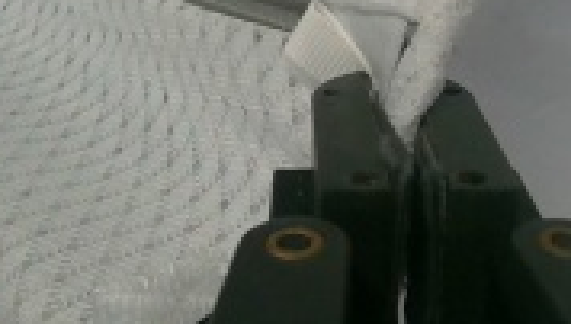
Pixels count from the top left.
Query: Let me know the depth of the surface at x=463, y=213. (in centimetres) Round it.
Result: 8
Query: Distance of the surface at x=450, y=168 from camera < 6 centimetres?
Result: no
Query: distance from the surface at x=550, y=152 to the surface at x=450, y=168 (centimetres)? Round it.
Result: 9
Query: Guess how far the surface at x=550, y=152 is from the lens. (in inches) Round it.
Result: 6
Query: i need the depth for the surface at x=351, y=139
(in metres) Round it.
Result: 0.09
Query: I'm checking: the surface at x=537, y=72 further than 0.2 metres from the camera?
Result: no
